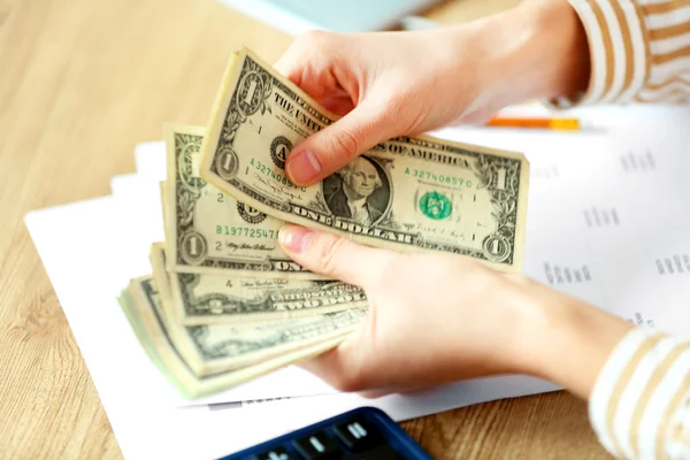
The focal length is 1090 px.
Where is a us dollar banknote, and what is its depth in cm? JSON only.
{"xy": [372, 182], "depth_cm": 51.0}
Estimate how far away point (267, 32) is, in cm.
61.9
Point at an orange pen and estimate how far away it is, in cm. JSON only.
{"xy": [535, 123], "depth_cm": 58.5}
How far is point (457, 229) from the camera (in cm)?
50.9
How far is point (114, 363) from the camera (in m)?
0.45
